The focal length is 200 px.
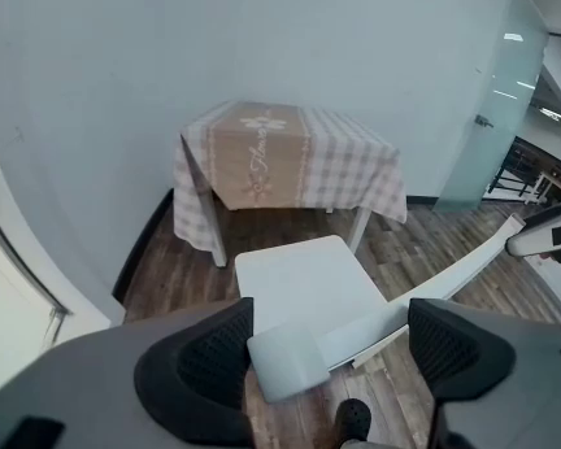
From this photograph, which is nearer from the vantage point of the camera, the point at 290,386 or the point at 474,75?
the point at 290,386

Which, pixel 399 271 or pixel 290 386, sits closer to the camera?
pixel 290 386

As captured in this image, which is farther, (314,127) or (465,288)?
(465,288)

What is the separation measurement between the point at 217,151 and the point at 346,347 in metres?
0.675

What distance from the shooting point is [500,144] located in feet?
3.513

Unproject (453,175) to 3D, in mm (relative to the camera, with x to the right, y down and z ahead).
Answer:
(1567, -433, 1310)

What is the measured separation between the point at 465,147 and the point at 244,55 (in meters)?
1.856

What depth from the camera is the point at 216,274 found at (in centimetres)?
107.4

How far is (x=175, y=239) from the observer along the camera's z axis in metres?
1.235

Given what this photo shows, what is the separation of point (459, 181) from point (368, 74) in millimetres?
1368

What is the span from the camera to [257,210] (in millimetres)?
1476

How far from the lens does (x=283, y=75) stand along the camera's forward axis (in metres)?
0.977

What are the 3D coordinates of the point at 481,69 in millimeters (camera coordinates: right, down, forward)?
(1541, -1273, 754)

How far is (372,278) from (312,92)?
46.92 inches

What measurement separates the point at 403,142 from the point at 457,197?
1000 millimetres

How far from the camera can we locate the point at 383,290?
992 mm

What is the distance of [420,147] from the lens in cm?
125.5

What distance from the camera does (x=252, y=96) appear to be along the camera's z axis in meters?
1.054

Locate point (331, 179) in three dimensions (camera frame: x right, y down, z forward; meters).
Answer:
(0.190, -0.170, 0.709)

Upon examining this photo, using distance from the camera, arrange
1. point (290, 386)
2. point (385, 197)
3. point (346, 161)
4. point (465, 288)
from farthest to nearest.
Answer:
1. point (465, 288)
2. point (385, 197)
3. point (346, 161)
4. point (290, 386)

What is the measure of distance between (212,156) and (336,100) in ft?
2.951

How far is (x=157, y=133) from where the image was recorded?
3.833ft

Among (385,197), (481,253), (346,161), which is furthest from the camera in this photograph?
(385,197)
